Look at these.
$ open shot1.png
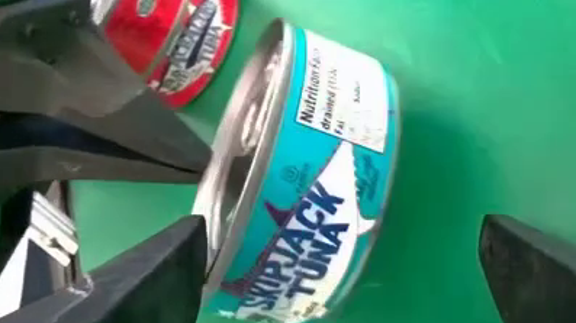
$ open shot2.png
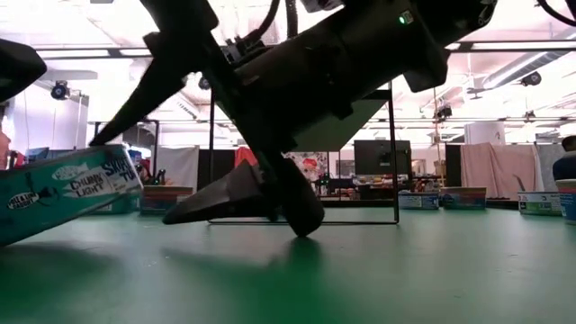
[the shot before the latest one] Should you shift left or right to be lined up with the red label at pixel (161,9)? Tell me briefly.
Going by the photo, left.
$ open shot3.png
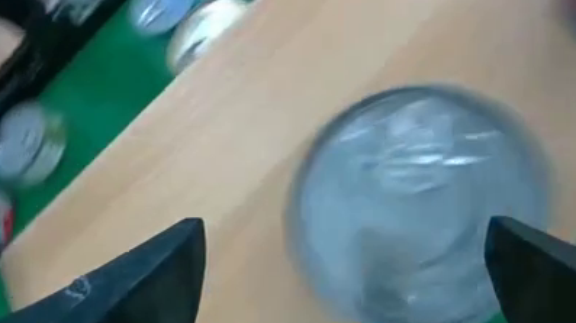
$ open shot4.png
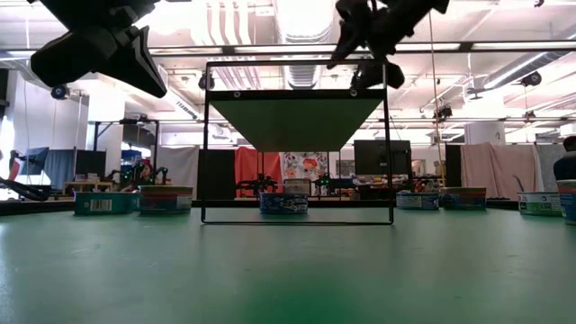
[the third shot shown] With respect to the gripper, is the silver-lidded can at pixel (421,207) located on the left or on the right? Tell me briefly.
For the silver-lidded can at pixel (421,207), it's right.
